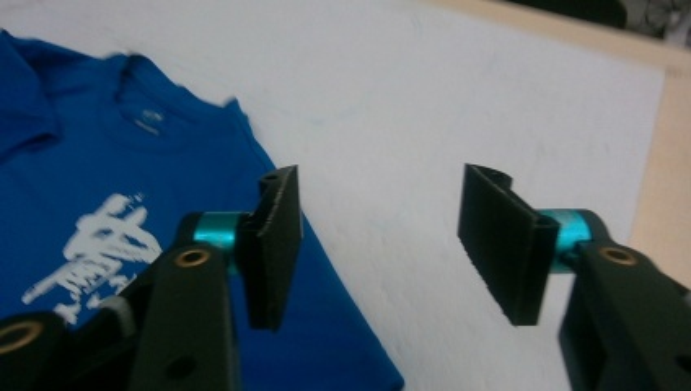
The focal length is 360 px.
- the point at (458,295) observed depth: 187 mm
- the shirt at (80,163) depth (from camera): 248 mm
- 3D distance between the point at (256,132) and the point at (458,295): 177 mm
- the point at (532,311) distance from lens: 82 mm
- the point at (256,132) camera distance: 263 mm
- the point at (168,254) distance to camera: 73 mm
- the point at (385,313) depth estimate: 184 mm
